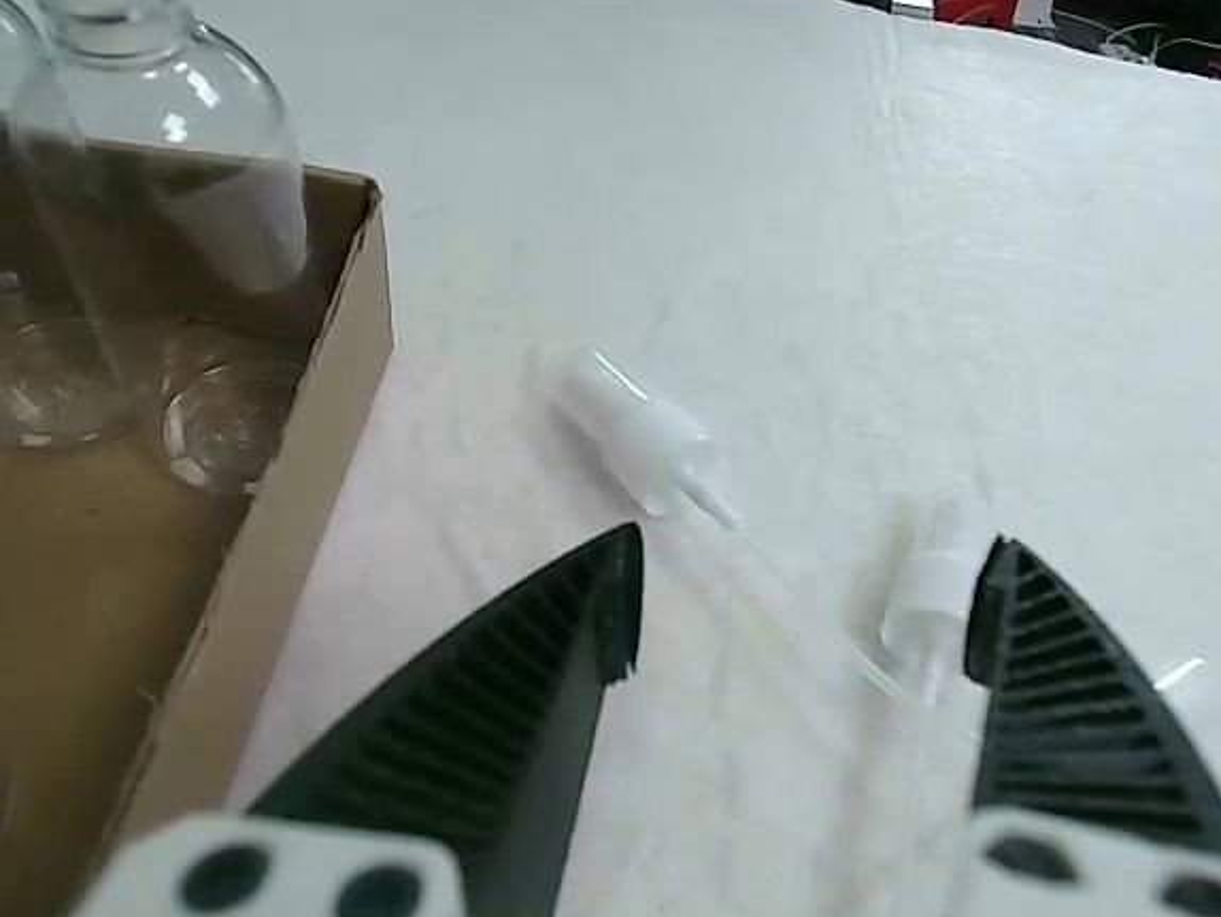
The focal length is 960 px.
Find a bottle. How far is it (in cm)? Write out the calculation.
Location: (158, 152)
Edge pixels: (60, 248), (294, 142)
Span in the image = √((294 − 60)² + (248 − 142)²) = 257 px
True span ≈ 4.2 cm
Depth = focal length × true span / span in the image = 960 × 4.2 / 257 = 15.7 cm
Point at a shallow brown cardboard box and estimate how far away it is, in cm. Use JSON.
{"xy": [149, 603], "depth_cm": 19.4}
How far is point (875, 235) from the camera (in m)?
0.298
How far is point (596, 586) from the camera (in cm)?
12.5
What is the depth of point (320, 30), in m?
0.320
